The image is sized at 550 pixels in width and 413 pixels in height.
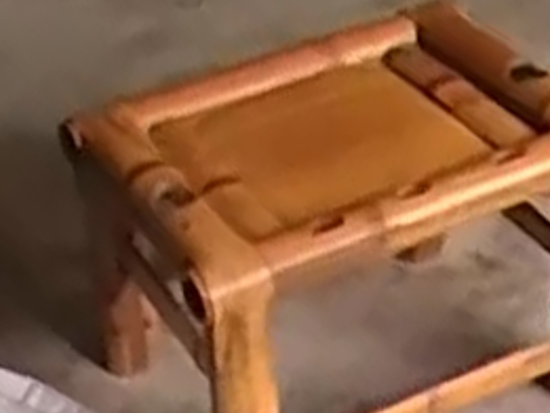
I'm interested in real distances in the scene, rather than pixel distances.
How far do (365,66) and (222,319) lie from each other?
0.33m

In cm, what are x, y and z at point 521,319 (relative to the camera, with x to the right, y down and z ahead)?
(23.0, 10.5, 142.2)

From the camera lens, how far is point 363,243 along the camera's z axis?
3.496ft

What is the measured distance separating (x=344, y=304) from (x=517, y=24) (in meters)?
0.59

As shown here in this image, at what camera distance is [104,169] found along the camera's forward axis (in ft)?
3.94

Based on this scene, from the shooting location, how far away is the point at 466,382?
1.21 meters

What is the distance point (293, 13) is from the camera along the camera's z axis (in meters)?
2.07

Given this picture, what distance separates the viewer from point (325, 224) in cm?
108.2

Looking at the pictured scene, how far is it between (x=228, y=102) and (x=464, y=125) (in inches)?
7.62

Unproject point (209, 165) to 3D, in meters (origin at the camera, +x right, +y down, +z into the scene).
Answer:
(-0.049, -0.031, 1.125)

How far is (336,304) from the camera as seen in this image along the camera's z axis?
53.71 inches

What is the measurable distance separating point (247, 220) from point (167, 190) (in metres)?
0.07

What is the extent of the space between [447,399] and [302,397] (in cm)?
15.7

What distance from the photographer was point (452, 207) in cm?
111.4

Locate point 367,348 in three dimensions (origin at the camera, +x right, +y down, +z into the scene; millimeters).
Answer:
(83, 128, 1360)

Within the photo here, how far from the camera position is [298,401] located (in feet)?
4.31

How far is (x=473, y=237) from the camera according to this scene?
142.5 centimetres

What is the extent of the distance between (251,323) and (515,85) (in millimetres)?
314
